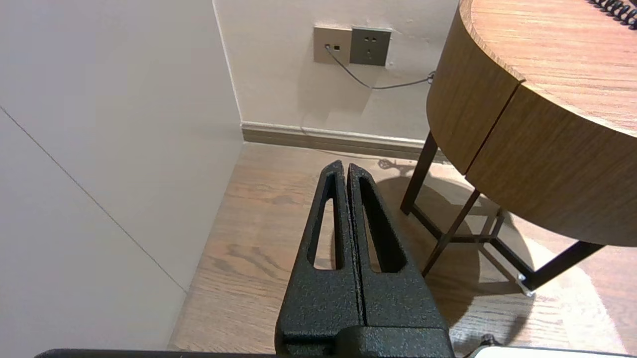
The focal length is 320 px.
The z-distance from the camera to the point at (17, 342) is 0.342 m.
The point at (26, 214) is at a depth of 0.343 m.
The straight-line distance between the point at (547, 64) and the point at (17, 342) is 0.619 m.
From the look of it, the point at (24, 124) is 0.332 m from the camera.
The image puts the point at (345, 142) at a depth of 0.928 m.
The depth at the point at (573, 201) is 0.335 m.
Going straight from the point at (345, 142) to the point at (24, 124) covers 0.707 m.
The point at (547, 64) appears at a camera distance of 0.325 m.
